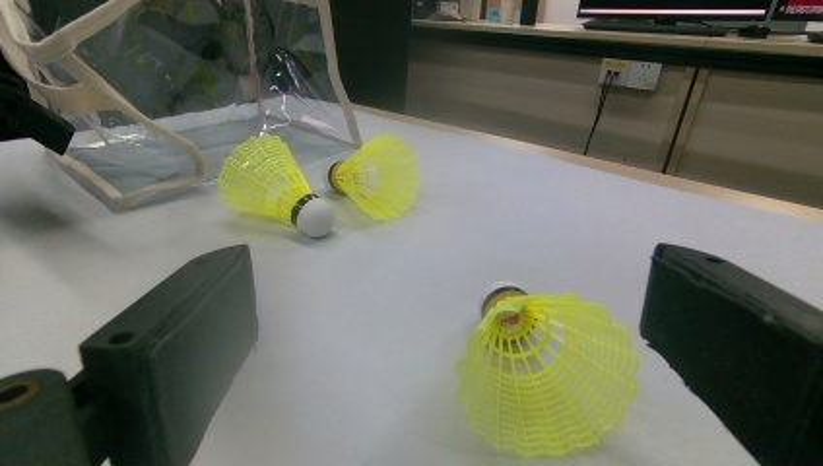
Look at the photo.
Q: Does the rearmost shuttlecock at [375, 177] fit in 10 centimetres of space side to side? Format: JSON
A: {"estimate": true}
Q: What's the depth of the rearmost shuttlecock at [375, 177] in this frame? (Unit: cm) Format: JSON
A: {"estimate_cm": 34.4}
